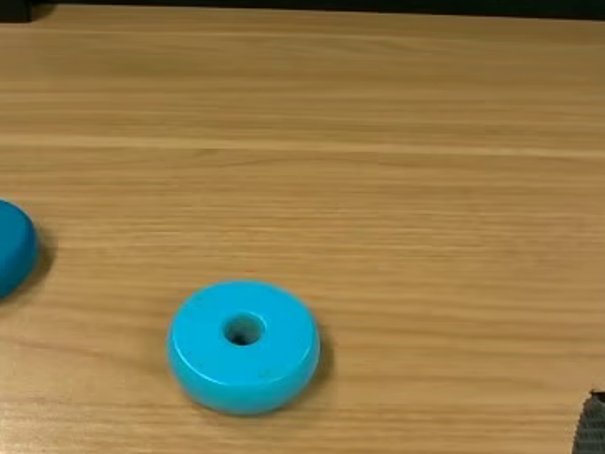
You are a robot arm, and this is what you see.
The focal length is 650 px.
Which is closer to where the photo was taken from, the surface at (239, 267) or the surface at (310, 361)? surface at (310, 361)
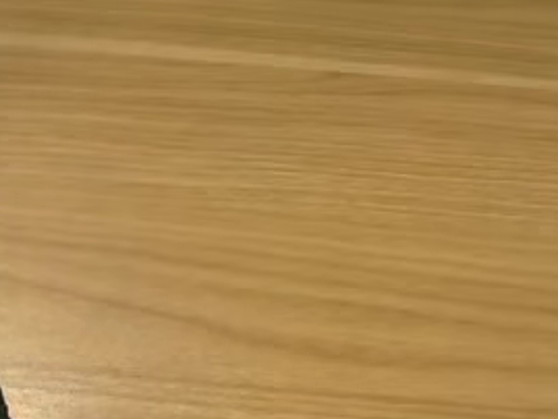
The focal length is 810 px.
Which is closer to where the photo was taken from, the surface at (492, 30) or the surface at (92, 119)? surface at (92, 119)
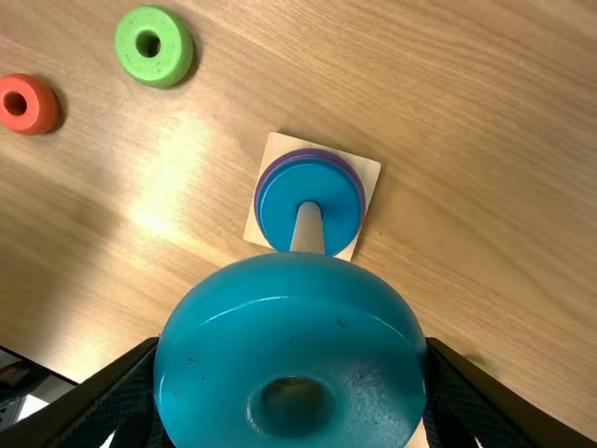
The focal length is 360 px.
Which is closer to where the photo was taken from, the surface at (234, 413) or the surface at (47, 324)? surface at (234, 413)
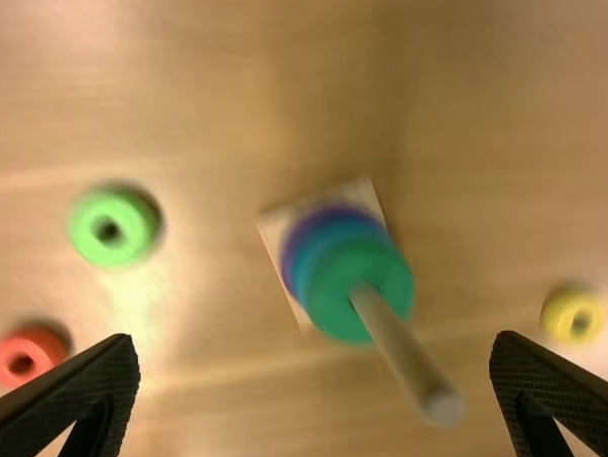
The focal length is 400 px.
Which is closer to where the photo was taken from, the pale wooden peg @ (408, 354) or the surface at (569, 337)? pale wooden peg @ (408, 354)
